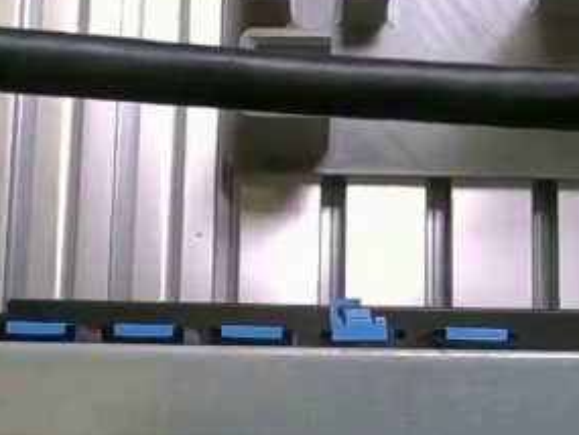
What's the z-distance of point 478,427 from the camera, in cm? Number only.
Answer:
11.9
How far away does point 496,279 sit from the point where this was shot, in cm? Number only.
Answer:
29.4
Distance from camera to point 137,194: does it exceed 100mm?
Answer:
Yep.
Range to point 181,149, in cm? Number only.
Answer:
30.5
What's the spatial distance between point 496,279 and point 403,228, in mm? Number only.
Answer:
39
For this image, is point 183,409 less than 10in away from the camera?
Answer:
Yep.
